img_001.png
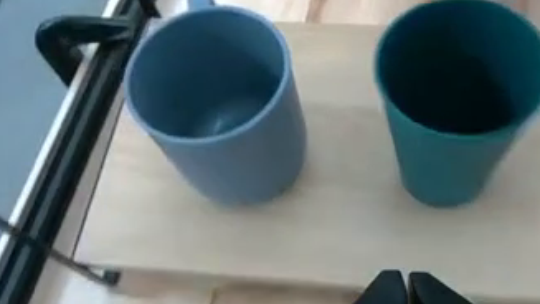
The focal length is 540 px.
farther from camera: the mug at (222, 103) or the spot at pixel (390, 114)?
the mug at (222, 103)
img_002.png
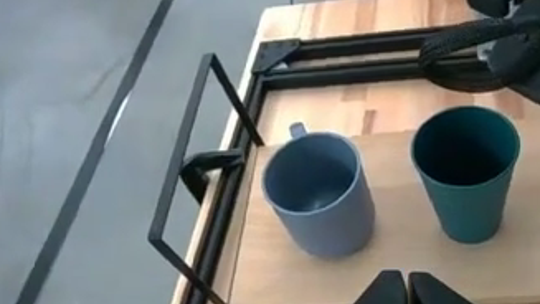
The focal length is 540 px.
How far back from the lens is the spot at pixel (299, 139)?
481 mm
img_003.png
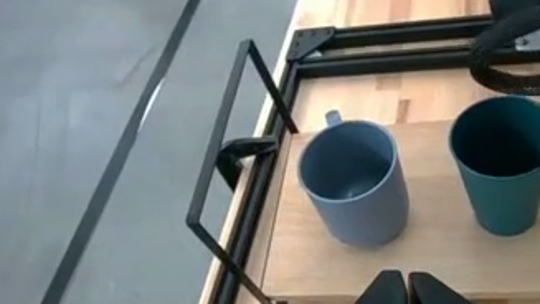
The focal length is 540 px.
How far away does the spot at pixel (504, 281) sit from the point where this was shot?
420 mm
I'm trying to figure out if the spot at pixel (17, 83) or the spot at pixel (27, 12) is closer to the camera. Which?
the spot at pixel (17, 83)
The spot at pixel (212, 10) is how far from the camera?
2622 mm
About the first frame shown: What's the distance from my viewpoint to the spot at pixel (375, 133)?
356 mm
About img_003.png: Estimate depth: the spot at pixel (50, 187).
2192 mm
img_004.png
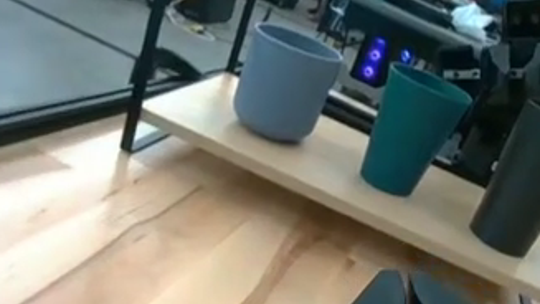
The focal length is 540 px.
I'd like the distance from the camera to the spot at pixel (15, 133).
489 mm
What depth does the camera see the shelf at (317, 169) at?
532 mm
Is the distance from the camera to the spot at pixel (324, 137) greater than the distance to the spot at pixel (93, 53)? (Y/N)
N
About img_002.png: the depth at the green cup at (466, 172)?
463 mm
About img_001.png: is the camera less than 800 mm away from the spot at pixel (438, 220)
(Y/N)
Y
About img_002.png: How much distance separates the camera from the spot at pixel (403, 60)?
679 mm
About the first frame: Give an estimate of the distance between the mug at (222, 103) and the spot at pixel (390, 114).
140 mm
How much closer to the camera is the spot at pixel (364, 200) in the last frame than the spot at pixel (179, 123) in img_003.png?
1675 mm
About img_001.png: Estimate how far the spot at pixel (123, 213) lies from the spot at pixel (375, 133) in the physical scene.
174 mm
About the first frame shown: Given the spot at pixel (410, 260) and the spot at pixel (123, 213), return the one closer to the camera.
the spot at pixel (410, 260)
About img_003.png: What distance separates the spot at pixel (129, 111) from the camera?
2333 mm
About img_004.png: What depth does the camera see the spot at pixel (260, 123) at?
541 mm
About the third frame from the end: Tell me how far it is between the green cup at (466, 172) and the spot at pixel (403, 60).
255 mm
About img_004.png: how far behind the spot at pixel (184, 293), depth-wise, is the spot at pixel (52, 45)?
2193 mm
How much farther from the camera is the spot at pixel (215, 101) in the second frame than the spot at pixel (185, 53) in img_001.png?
1785 mm
